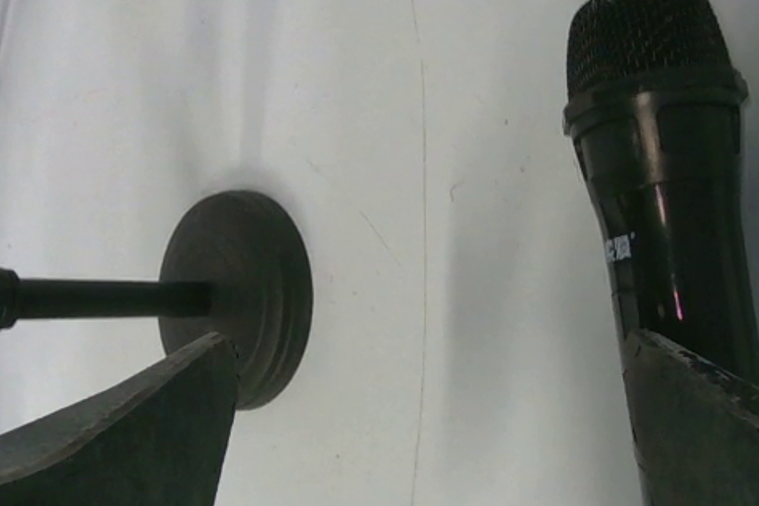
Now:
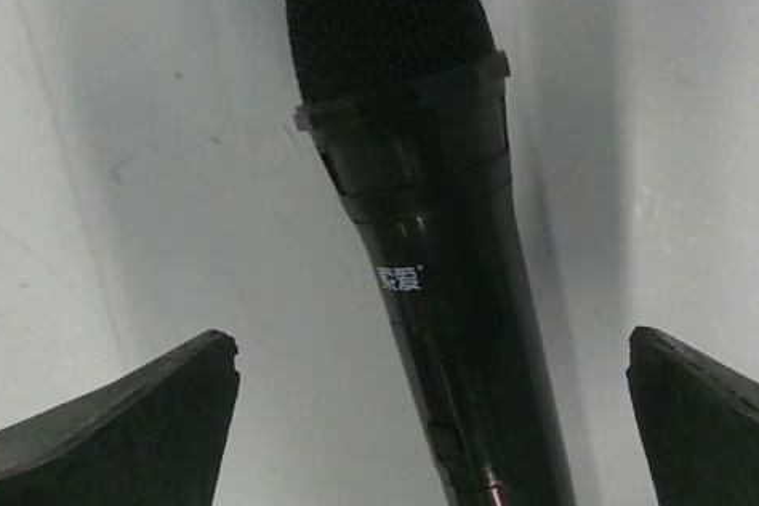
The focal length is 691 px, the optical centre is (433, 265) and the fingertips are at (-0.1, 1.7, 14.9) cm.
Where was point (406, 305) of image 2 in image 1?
[623, 275]
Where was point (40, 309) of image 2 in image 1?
[383, 292]
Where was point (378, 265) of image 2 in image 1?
[606, 239]
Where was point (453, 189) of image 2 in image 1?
[667, 170]
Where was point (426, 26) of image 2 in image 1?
[657, 40]
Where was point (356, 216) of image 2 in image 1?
[594, 199]
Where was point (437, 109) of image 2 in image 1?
[656, 99]
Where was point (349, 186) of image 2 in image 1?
[590, 172]
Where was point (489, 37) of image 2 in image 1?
[720, 57]
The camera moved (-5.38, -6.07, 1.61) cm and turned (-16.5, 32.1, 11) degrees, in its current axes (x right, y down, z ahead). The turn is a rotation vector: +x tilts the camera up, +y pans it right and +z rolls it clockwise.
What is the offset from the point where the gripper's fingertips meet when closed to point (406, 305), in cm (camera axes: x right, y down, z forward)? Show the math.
Match in image 1: (623, 275)
Lens distortion: small
With the camera's turn undone = (623, 275) rotated by (16.5, -32.1, -11) degrees = (202, 67)
Parallax in y = 67 − 305 = -238 px
Pixels from centre = 67 − 265 = -198 px
Depth = (focal length × move down − pixels from centre × move ahead) / parallax = (691 × (-6.07) − (-198) × 1.61) / (-238) = (-4194.37 − (-318.78)) / (-238) = -3875.59 / (-238) = 16.3 cm
Right of the camera = (x − centre x) × depth / focal length = (406 − 433) × 16.3 / 691 = -0.6 cm
Down from the camera = (y − centre y) × depth / focal length = (305 − 265) × 16.3 / 691 = 0.9 cm
Offset = (right, down, depth) − fingertips = (-0.6, 0.9, 16.3) − (-0.1, 1.7, 14.9) = (-0.5, -0.8, 1.4) cm
Would the fingertips close on that exact spot? maybe
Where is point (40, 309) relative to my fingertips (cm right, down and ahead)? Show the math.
Match in image 1: (383, 292)
Lens distortion: small
With the camera's turn undone = (383, 292) rotated by (16.5, -32.1, -11) degrees = (-98, 124)
Parallax in y = 124 − 309 = -185 px
Pixels from centre = 124 − 265 = -141 px
Depth = (focal length × move down − pixels from centre × move ahead) / parallax = (691 × (-6.07) − (-141) × 1.61) / (-185) = (-4194.37 − (-227.01)) / (-185) = -3967.36 / (-185) = 21.4 cm
Right of the camera = (x − centre x) × depth / focal length = (40 − 433) × 21.4 / 691 = -12.2 cm
Down from the camera = (y − centre y) × depth / focal length = (309 − 265) × 21.4 / 691 = 1.4 cm
Offset = (right, down, depth) − fingertips = (-12.2, 1.4, 21.4) − (-0.1, 1.7, 14.9) = (-12.1, -0.3, 6.5) cm
Would the fingertips close on that exact spot? no
